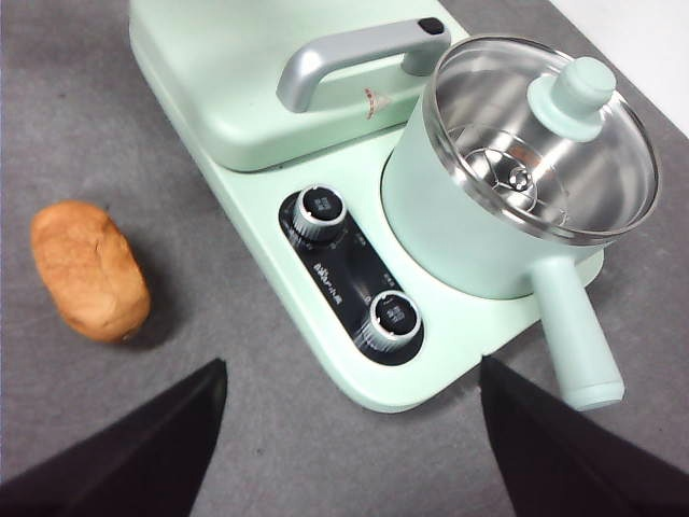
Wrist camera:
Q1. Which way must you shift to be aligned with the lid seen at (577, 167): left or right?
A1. right

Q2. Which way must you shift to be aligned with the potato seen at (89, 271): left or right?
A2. left

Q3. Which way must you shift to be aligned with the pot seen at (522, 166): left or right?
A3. right

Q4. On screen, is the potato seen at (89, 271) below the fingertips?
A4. no

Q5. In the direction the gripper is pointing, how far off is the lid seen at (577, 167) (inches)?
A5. 9.3

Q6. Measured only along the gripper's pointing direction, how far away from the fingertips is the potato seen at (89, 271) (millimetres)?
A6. 156

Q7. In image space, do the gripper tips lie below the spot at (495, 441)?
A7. no

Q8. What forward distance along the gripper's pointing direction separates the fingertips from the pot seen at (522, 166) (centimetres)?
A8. 25.3

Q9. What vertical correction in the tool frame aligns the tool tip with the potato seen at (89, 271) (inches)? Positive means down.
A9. 1.5

